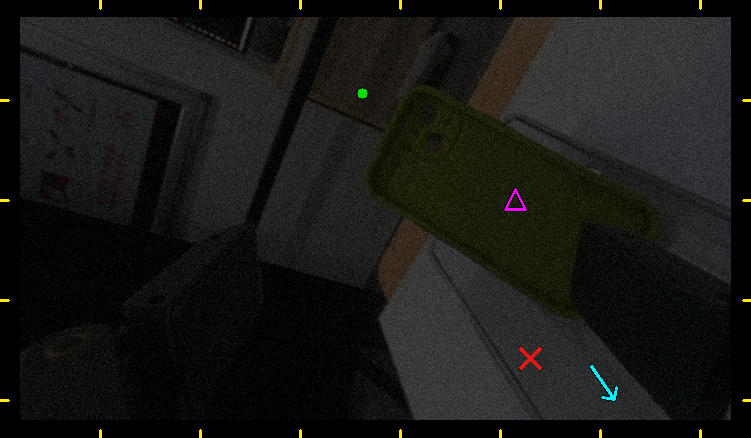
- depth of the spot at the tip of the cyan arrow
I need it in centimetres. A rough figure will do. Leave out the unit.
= 19
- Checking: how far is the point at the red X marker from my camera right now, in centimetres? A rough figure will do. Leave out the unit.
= 23
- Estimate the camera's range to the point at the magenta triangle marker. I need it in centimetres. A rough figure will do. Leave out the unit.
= 21
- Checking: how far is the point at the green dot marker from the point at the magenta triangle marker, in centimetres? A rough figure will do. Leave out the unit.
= 121
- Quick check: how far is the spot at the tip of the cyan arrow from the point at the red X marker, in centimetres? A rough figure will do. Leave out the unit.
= 5
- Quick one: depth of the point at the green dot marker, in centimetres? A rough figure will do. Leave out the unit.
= 132
